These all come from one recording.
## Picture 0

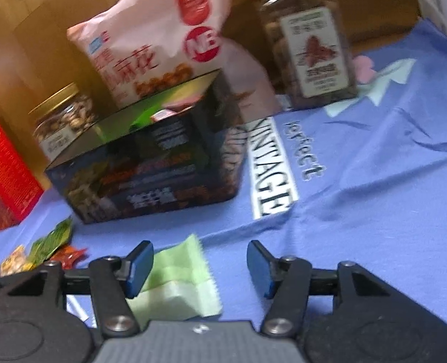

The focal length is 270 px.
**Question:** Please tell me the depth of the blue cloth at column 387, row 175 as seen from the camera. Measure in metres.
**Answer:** About 0.159 m

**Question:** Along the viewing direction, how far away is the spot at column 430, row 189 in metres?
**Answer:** About 0.141 m

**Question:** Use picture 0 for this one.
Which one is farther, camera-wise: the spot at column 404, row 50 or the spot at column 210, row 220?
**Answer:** The spot at column 404, row 50

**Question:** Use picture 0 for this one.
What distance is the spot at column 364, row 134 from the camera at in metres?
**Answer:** About 0.209 m

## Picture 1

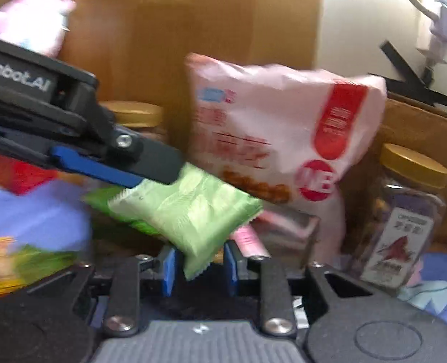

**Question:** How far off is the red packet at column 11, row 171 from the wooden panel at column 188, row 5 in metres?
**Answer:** About 0.366 m

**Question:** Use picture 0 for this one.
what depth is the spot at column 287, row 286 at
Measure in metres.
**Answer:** About 0.077 m

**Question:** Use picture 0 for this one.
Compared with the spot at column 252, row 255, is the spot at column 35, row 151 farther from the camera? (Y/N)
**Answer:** Y

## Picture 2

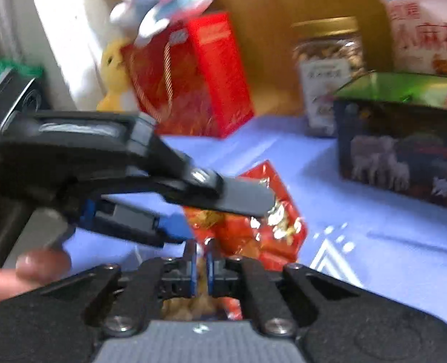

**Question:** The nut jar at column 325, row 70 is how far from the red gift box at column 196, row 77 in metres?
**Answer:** About 0.188 m

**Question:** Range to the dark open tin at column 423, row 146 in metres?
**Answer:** About 0.165 m

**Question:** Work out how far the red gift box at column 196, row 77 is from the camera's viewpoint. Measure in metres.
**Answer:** About 0.377 m

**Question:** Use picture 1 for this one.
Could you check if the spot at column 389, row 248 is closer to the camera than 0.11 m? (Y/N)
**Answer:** N

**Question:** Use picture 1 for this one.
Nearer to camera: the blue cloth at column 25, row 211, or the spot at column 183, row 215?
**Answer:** The spot at column 183, row 215

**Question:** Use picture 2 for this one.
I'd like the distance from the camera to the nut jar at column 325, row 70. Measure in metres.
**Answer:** About 0.286 m

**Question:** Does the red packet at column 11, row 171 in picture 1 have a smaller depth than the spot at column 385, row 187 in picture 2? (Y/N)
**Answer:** N

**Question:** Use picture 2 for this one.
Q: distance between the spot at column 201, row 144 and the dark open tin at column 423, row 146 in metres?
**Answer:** About 0.308 m

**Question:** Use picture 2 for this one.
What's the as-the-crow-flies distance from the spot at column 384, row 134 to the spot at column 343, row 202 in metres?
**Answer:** About 0.068 m

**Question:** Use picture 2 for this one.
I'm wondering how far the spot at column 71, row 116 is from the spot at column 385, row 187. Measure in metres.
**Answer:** About 0.241 m

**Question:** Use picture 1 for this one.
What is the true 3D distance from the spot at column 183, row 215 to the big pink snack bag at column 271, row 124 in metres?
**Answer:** About 0.168 m

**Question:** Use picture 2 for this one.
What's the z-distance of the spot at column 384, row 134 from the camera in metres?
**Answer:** About 0.189 m

